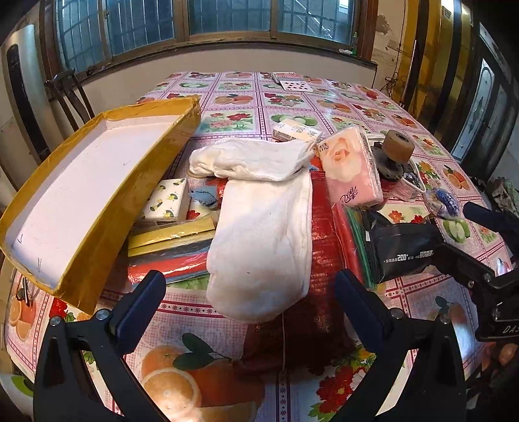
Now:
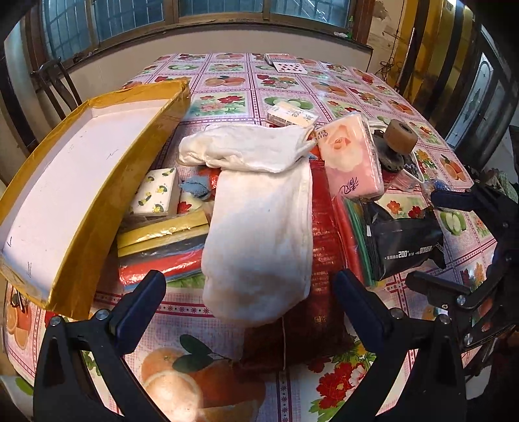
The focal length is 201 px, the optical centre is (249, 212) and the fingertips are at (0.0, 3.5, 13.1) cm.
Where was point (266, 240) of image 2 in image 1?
[267, 241]
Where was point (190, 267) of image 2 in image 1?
[197, 269]
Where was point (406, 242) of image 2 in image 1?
[405, 246]
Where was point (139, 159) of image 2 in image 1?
[151, 169]
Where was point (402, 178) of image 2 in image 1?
[402, 188]
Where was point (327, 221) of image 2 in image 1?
[326, 226]
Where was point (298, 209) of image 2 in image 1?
[298, 214]
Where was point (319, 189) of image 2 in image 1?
[320, 197]
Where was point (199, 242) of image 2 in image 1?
[206, 245]
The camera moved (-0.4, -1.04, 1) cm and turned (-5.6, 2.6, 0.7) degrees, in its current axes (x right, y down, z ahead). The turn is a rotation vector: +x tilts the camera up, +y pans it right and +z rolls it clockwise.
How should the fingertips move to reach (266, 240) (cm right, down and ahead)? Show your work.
In image 1: (267, 241)
Lens distortion: small
Corrected for the turn = (267, 241) rotated by (5.6, -2.6, -0.7) degrees = (258, 221)
Shift in y = 221 - 240 = -19 px
Pixels from centre = 221 - 212 = 9 px
Depth = (focal length · move down - pixels from centre · move ahead) / shift = (201 · (-1.04) - 9 · 1) / (-19) = (-209.04 - 9) / (-19) = -218.04 / (-19) = 11.5 cm
Right of the camera = (x - centre x) · depth / focal length = (266 - 249) · 11.5 / 201 = 1.0 cm
Down from the camera = (y - centre y) · depth / focal length = (240 - 212) · 11.5 / 201 = 1.6 cm
From the fingertips = (right, down, depth) - fingertips = (1.0, 1.6, 11.5) - (0.0, 3.5, 13.1) = (1.0, -1.9, -1.6) cm
If I closed now, would that point be between the fingertips? no
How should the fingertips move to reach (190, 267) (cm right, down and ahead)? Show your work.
In image 1: (197, 269)
Lens distortion: small
Corrected for the turn = (197, 269) rotated by (5.6, -2.6, -0.7) degrees = (189, 250)
Shift in y = 250 - 267 = -17 px
Pixels from centre = 250 - 212 = 38 px
Depth = (focal length · move down - pixels from centre · move ahead) / shift = (201 · (-1.04) - 38 · 1) / (-17) = (-209.04 - 38) / (-17) = -247.04 / (-17) = 14.5 cm
Right of the camera ≈ -4.5 cm
Down from the camera ≈ 4.2 cm
From the fingertips = (right, down, depth) - fingertips = (-4.5, 4.2, 14.5) - (0.0, 3.5, 13.1) = (-4.5, 0.7, 1.4) cm
If I closed now, would that point be between the fingertips? maybe
